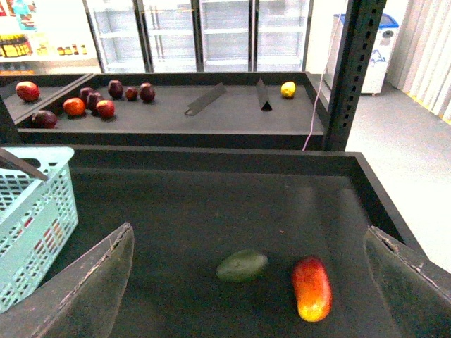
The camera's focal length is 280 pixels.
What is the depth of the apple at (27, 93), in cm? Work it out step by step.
Actual span ≈ 10.2 cm
Edge pixels: (27, 81), (27, 101)
Apparent span = 101 - 81 = 20 px
Distance from the camera = focal length × actual span / apparent span = 280 × 10.2 / 20 = 142.8 cm
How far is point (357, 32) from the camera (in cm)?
62.3
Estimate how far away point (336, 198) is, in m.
0.73
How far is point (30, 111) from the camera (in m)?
1.12
